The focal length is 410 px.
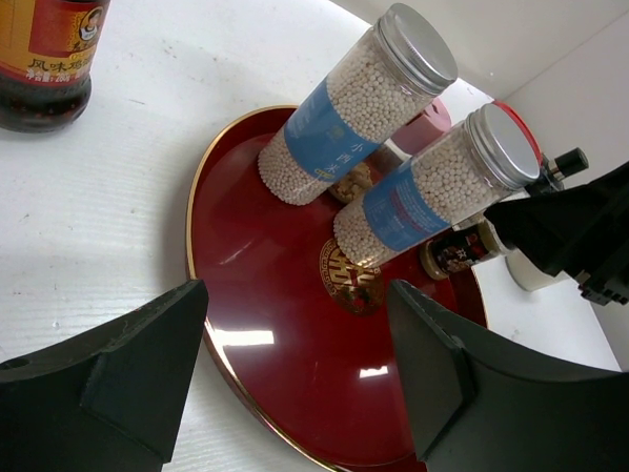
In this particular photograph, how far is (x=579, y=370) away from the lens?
67 mm

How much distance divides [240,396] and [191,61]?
266 mm

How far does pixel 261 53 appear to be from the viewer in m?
0.402

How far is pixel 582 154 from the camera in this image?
42.5 cm

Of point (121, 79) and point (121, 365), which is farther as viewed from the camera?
point (121, 79)

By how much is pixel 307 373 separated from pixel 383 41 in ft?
0.684

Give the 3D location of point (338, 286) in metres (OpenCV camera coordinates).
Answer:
(0.019, 0.040, 0.323)

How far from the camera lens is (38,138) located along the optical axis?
23.2cm

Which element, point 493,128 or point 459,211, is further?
point 459,211

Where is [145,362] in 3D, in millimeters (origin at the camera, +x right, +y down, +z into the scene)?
(-40, 30, 95)

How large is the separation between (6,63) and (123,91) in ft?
0.317

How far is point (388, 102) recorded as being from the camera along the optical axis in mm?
243

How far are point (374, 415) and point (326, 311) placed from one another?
0.081m

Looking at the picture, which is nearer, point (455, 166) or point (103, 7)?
point (103, 7)

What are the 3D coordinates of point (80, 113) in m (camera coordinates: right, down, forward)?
(-0.140, -0.073, 0.242)

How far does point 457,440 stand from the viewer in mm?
79

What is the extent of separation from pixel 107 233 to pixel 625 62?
86.1cm

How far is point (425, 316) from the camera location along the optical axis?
0.337 feet

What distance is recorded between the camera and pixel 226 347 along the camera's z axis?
245mm

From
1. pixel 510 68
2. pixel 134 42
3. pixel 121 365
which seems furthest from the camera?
pixel 510 68

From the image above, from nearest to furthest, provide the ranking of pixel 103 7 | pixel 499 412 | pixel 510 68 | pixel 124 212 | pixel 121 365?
1. pixel 499 412
2. pixel 121 365
3. pixel 103 7
4. pixel 124 212
5. pixel 510 68

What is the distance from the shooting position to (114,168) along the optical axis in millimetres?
253
